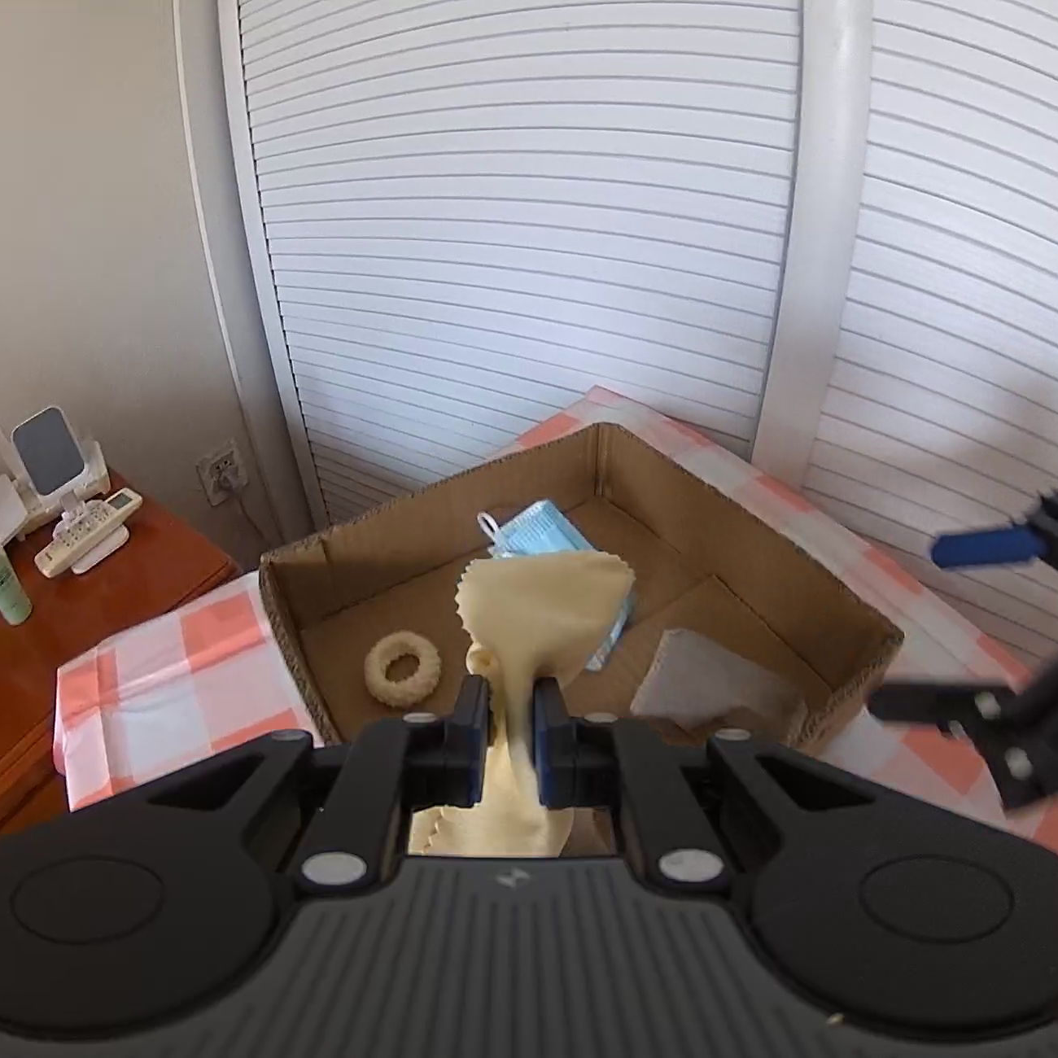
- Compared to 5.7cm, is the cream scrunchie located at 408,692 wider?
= no
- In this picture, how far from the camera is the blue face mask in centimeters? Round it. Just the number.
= 31
